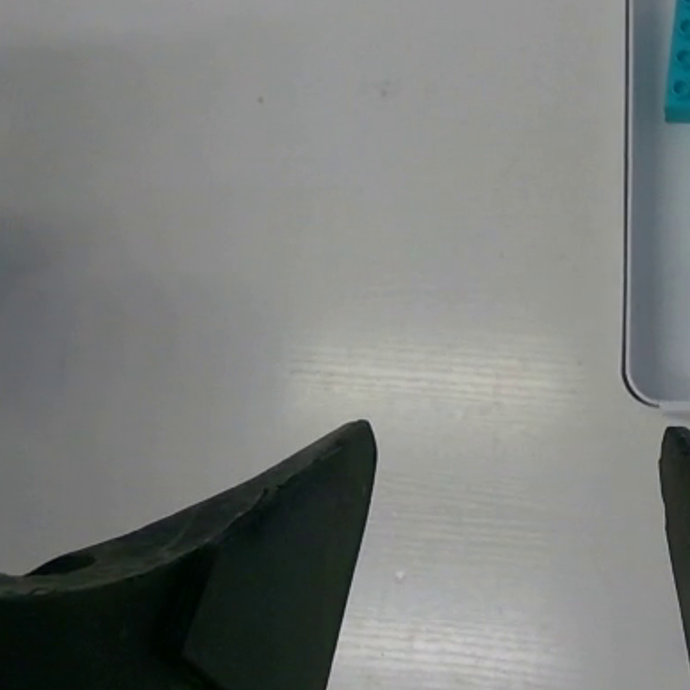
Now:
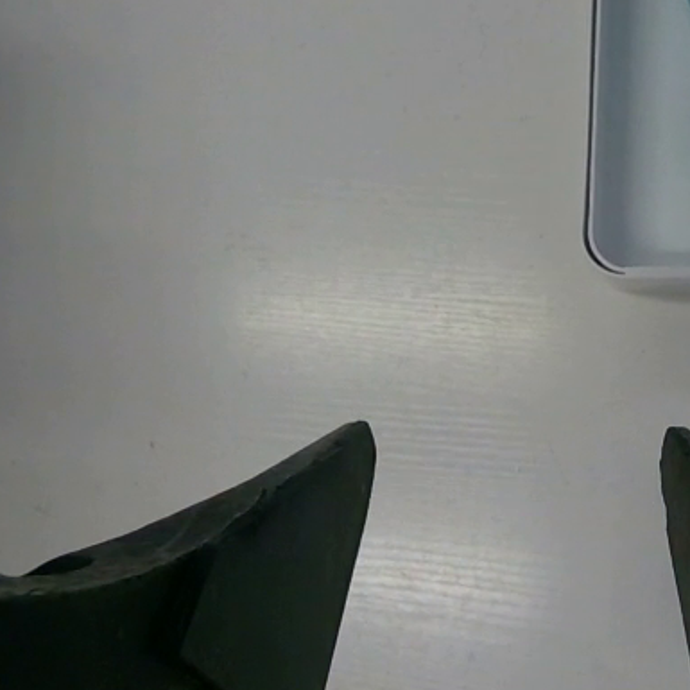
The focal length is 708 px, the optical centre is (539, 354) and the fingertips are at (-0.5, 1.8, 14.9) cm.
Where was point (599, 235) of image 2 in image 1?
[634, 366]
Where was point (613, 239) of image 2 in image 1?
[647, 367]
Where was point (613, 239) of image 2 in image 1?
[647, 367]
